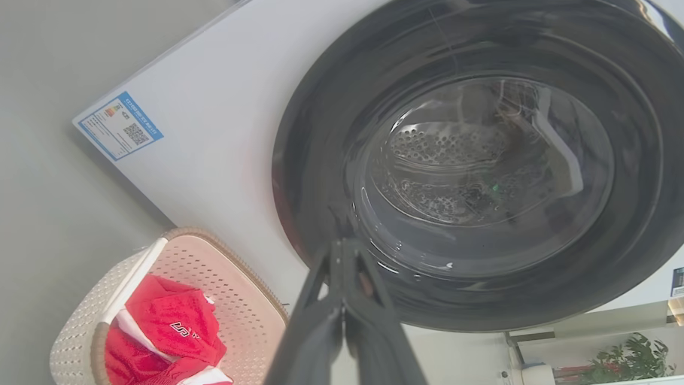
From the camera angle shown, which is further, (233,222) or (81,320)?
(233,222)

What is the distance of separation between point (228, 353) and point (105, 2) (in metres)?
0.674

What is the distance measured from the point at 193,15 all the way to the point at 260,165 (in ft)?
2.010

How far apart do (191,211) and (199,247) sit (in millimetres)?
89

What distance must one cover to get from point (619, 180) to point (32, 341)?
2.331 feet

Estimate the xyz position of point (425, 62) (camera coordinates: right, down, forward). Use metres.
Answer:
(0.083, -0.127, 0.372)

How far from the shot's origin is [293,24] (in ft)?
1.261

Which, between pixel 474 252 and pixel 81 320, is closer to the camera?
pixel 81 320

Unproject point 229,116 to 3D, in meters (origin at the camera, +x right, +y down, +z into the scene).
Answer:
(-0.137, -0.092, 0.468)

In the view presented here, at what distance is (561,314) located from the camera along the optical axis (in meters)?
0.498

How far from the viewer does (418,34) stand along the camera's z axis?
351 millimetres

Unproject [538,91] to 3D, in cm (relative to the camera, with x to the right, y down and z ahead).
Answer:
(20.5, -10.5, 38.7)

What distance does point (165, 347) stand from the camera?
0.479 m

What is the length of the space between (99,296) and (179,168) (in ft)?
0.666

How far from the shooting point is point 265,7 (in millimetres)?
381

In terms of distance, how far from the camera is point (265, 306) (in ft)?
2.006

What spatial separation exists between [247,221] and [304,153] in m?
0.196

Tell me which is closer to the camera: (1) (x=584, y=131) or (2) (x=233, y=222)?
(1) (x=584, y=131)

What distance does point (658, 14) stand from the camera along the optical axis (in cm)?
29.9

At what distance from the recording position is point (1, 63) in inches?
19.69

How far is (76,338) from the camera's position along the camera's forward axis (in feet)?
1.245
